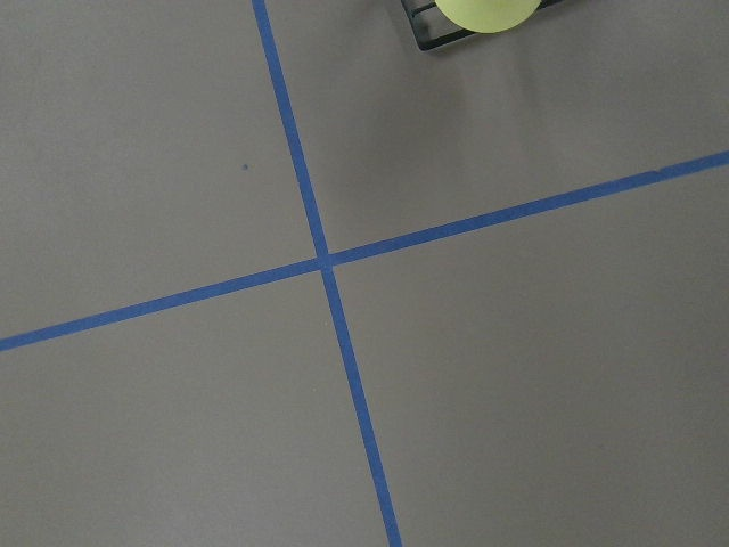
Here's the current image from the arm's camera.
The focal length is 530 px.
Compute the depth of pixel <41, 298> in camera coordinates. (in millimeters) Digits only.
450
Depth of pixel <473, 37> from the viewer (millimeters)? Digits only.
417
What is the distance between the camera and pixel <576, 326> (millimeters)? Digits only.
418
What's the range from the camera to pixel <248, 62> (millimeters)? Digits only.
431
